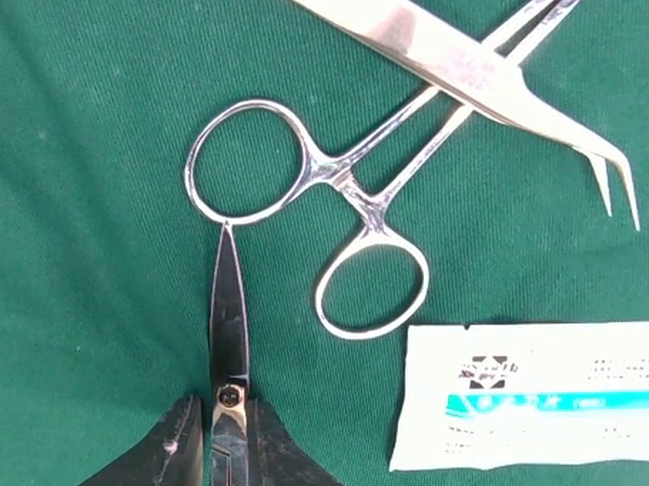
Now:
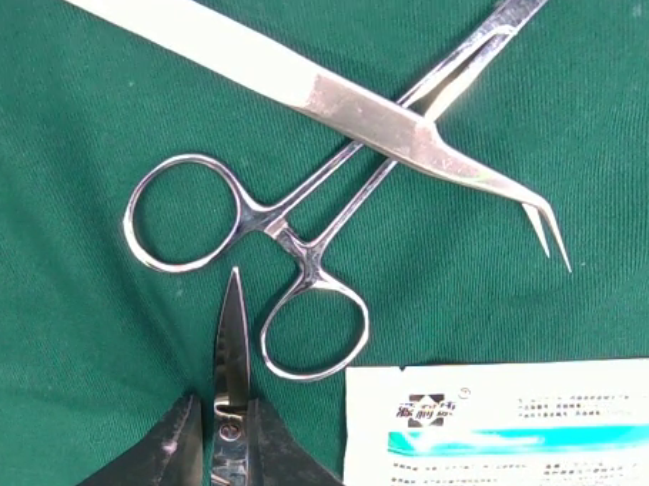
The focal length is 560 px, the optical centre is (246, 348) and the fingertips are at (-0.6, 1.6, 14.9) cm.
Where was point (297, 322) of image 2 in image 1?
[356, 279]
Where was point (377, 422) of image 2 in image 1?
[437, 383]
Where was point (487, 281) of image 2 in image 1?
[556, 235]
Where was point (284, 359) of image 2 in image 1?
[341, 317]
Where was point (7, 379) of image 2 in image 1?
[37, 334]
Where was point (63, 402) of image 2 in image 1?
[93, 362]
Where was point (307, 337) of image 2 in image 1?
[365, 293]
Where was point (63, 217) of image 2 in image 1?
[111, 157]
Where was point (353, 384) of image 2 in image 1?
[415, 343]
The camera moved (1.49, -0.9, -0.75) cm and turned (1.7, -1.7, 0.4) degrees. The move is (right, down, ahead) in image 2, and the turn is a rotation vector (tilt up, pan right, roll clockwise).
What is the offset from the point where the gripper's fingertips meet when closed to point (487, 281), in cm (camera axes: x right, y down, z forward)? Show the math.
Match in image 1: (556, 235)
Lens distortion: small
With the camera's turn undone = (556, 235) rotated by (-1.7, 1.7, -0.4) degrees = (575, 248)
Parallax in x = 575 − 487 = 88 px
Pixels from centre = 575 − 246 = 329 px
Depth = (focal length × move right − pixels from centre × move ahead) ÷ parallax = (560 × 1.49 − 329 × (-0.75)) ÷ 88 = (834.4 − (-246.75)) ÷ 88 = 1081.15 ÷ 88 = 12.3 cm
Right of the camera = (x − centre x) × depth ÷ focal length = (487 − 246) × 12.3 ÷ 560 = 5.3 cm
Down from the camera = (y − centre y) × depth ÷ focal length = (281 − 348) × 12.3 ÷ 560 = -1.5 cm
Offset = (right, down, depth) − fingertips = (5.3, -1.5, 12.3) − (-0.6, 1.6, 14.9) = (5.9, -3.1, -2.6) cm
Between the fingers? no
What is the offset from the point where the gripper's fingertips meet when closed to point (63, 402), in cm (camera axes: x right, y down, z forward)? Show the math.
Match in image 1: (93, 362)
Lens distortion: small
With the camera's turn undone = (93, 362) rotated by (-1.7, 1.7, -0.4) degrees = (111, 379)
Parallax in x = 111 − 63 = 48 px
Pixels from centre = 111 − 246 = -135 px
Depth = (focal length × move right − pixels from centre × move ahead) ÷ parallax = (560 × 1.49 − (-135) × (-0.75)) ÷ 48 = (834.4 − 101.25) ÷ 48 = 733.15 ÷ 48 = 15.3 cm
Right of the camera = (x − centre x) × depth ÷ focal length = (63 − 246) × 15.3 ÷ 560 = -5.0 cm
Down from the camera = (y − centre y) × depth ÷ focal length = (402 − 348) × 15.3 ÷ 560 = 1.5 cm
Offset = (right, down, depth) − fingertips = (-5.0, 1.5, 15.3) − (-0.6, 1.6, 14.9) = (-4.4, -0.1, 0.4) cm
Between the fingers? maybe
